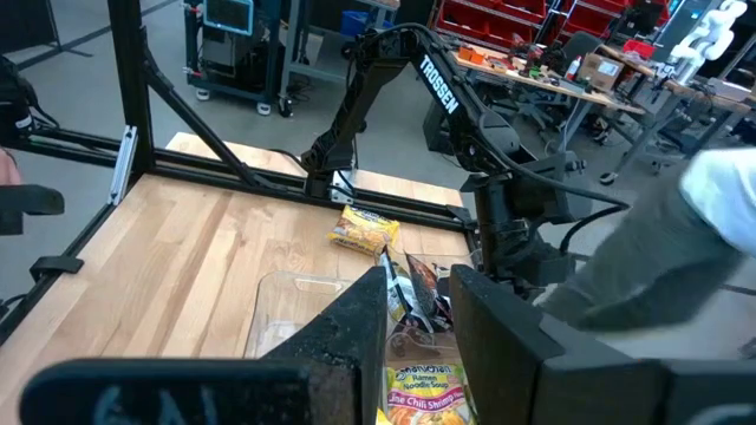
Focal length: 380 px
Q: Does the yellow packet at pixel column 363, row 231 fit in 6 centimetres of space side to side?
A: No
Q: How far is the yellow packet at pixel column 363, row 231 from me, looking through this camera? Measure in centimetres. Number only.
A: 78.1
